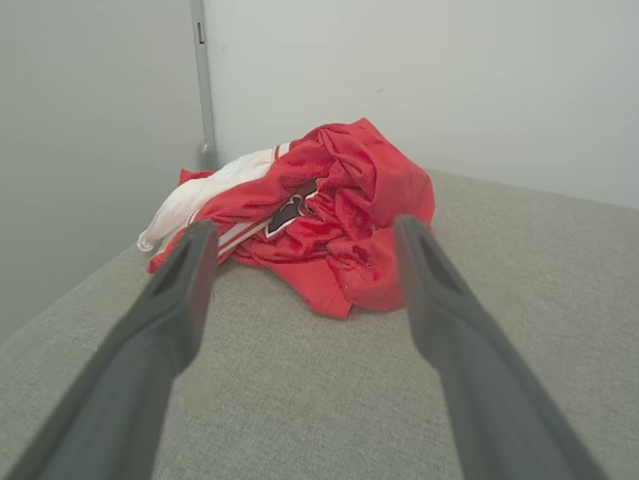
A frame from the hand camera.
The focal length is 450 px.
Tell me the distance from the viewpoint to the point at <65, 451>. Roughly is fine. The distance from the camera to the point at <65, 451> is 0.06 meters.
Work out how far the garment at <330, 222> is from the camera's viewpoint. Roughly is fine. In this image, the depth of the garment at <330, 222> is roughly 0.33 meters.
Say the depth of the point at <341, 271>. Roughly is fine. Seen from the camera, the point at <341, 271> lies at a depth of 0.31 meters.
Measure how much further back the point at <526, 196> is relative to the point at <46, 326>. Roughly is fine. The point at <526, 196> is more remote from the camera than the point at <46, 326> by 0.14 meters.
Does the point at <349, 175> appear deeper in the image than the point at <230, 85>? no
